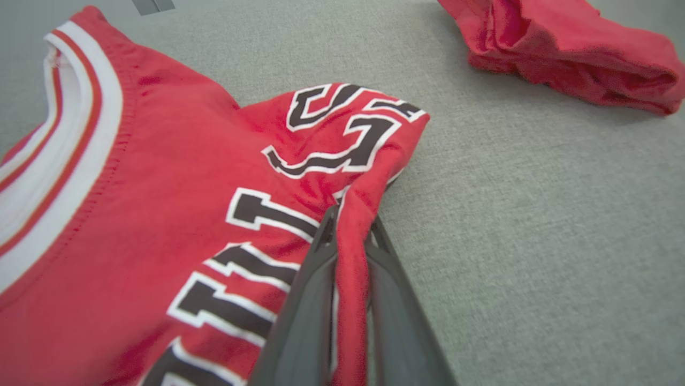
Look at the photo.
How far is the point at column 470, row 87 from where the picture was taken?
about 17.4 cm
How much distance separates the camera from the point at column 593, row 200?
about 11.8 cm
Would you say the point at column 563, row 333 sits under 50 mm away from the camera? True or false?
false
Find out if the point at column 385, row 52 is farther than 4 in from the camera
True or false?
true
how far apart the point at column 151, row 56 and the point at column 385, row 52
about 15.1 cm
